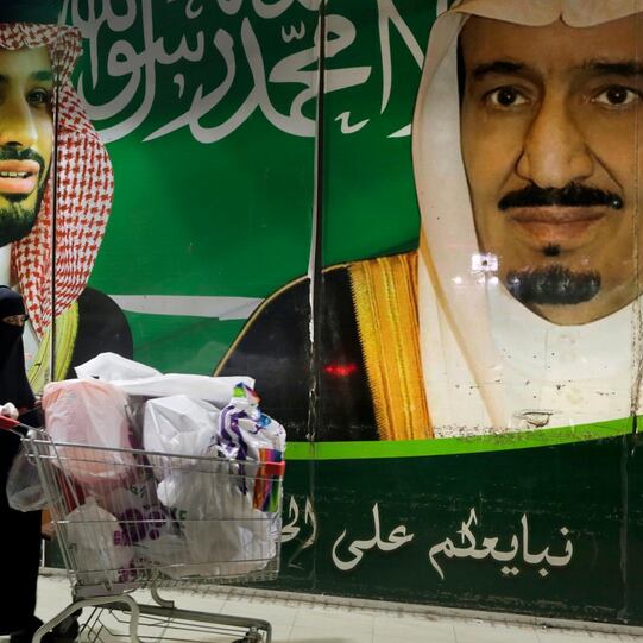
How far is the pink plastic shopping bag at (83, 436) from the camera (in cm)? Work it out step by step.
Endpoints: (94, 379), (94, 494)
Real size ≈ 36.6 cm
Size in the image = 494 - 379 = 115 px
Focal length ≈ 800 px
Depth = focal length * real size / size in the image = 800 * 36.6 / 115 = 254.6 cm
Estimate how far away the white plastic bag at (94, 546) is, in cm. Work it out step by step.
Endpoints: (78, 506), (116, 583)
Real size ≈ 26.7 cm
Size in the image = sqrt((116 - 78)^2 + (583 - 506)^2) = 86 px
Depth = focal length * real size / size in the image = 800 * 26.7 / 86 = 248.4 cm
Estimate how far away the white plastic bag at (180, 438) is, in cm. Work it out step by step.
Endpoints: (162, 397), (161, 479)
Real size ≈ 26.3 cm
Size in the image = sqrt((162 - 161)^2 + (479 - 397)^2) = 82 px
Depth = focal length * real size / size in the image = 800 * 26.3 / 82 = 256.6 cm
